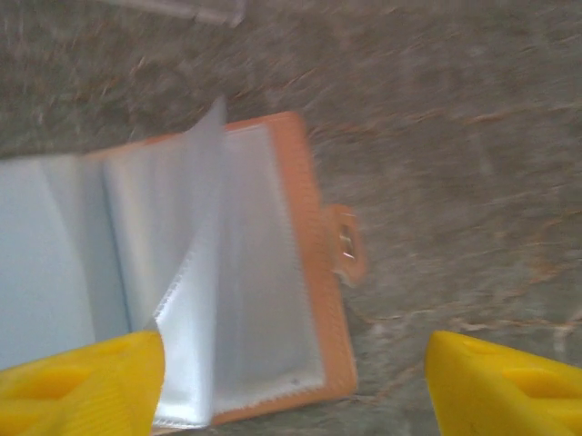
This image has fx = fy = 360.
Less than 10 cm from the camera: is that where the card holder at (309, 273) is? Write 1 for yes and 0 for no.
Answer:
0
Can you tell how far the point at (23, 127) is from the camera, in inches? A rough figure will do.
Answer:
~5 in.
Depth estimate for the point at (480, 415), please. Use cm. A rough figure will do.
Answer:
~7 cm.
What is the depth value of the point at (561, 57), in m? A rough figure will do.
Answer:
~0.17 m.
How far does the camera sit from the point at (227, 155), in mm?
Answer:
~139 mm.
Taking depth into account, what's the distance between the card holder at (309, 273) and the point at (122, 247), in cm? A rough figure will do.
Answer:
~7 cm.
